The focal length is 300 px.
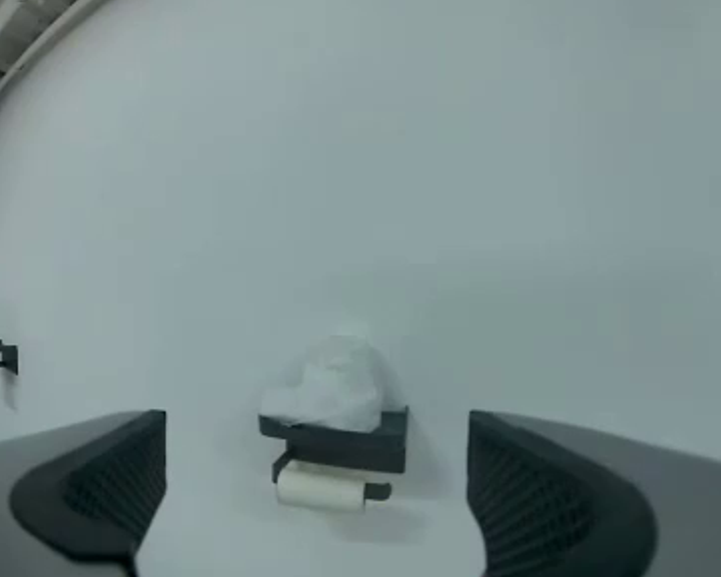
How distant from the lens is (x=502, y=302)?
36.8 cm

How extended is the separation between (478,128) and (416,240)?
18.5 cm

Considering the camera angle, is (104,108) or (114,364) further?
(104,108)

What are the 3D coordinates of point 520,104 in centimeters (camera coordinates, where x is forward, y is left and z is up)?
(37.5, -23.8, 25.7)

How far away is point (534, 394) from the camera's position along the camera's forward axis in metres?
0.35

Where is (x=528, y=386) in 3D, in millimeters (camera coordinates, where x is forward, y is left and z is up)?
(356, -210, -122)

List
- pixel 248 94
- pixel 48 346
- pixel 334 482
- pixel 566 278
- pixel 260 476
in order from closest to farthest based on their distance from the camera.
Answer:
pixel 334 482 → pixel 566 278 → pixel 260 476 → pixel 248 94 → pixel 48 346

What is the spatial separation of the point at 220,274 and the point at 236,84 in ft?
1.20

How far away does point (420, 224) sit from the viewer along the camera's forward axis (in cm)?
39.3

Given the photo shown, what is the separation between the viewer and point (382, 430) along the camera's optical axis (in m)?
0.31

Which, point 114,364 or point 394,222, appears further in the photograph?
point 114,364

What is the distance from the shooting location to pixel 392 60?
41.3 centimetres

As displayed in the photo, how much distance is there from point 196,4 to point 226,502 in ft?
3.68

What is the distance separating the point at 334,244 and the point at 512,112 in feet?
1.05

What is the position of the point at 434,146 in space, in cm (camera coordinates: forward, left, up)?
(39.5, -10.7, 19.5)

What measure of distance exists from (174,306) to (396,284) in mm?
367

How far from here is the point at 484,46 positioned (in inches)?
15.27

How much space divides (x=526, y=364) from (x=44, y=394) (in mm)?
1048

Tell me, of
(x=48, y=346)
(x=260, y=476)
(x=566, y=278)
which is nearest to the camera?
(x=566, y=278)

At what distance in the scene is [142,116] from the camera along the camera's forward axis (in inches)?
20.14

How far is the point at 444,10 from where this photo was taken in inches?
15.85

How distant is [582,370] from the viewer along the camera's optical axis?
34.4 cm

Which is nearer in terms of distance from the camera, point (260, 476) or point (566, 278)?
point (566, 278)
